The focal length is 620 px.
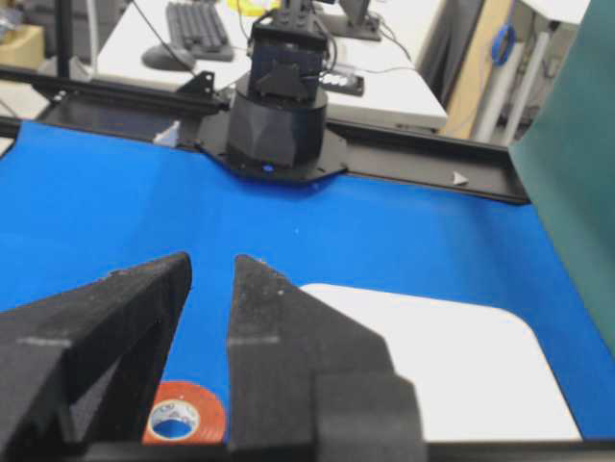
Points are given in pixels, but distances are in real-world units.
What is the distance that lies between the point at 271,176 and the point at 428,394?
333mm

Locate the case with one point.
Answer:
[451,366]

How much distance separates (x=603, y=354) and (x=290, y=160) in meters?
0.406

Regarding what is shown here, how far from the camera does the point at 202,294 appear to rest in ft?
1.884

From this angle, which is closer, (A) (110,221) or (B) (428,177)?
(A) (110,221)

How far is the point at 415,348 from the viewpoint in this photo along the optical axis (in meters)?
0.561

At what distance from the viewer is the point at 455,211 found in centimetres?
79.2

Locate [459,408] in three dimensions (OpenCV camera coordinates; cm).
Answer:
(12.9, 13.9, 51.4)

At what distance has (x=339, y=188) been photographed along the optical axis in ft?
2.585

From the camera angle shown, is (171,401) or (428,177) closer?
(171,401)

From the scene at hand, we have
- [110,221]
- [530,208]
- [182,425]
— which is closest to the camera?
[182,425]

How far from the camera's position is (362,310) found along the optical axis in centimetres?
56.1

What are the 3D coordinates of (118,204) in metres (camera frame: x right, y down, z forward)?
(-0.198, -0.038, 0.668)

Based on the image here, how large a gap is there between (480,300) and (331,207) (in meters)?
0.207

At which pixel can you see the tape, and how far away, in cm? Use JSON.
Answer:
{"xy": [183, 412], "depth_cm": 46.0}

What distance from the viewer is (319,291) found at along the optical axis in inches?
22.07

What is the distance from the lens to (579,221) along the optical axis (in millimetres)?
716

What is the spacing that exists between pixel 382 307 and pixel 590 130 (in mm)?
352

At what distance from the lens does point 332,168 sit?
0.789 metres
